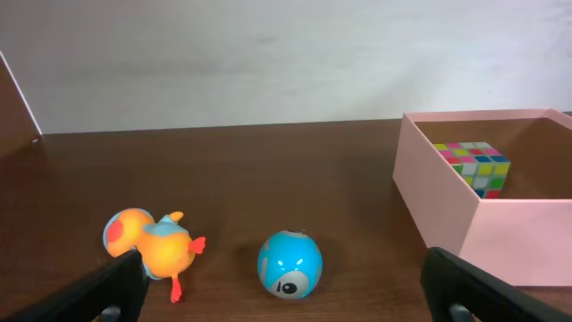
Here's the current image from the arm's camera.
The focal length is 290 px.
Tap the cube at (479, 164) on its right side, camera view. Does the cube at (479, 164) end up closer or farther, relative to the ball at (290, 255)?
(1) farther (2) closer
(2) closer
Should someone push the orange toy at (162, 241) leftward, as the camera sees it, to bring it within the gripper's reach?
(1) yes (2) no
(2) no
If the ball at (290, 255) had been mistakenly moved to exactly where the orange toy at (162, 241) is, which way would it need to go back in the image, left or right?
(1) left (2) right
(2) right
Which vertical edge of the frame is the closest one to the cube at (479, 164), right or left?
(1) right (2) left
(1) right
